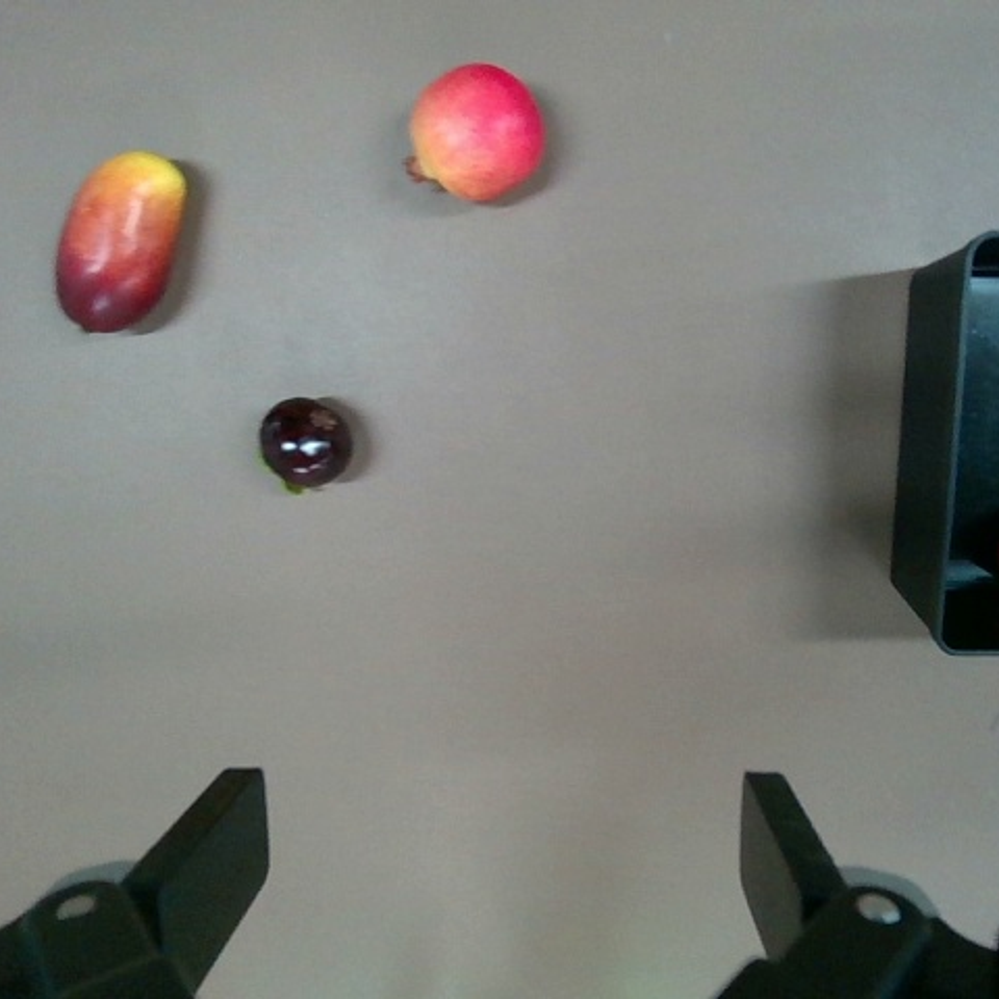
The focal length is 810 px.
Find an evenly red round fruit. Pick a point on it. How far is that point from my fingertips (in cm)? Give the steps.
Where the fingertips would meet: pixel (503, 813), depth ≈ 16.4 cm
Evenly red round fruit: pixel (475, 123), depth ≈ 45.7 cm
Ahead = object depth − fingertip depth = 45.7 − 16.4 = 29.3 cm
Right of the fingertips ≈ -3.4 cm
Down from the fingertips ≈ -28.1 cm
Distance = √(ahead² + right² + down²) = √(29.3² + (-3.4)² + (-28.1)²) = 40.7 cm
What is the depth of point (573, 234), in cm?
53.5
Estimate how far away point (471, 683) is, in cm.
60.4
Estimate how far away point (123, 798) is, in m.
0.638
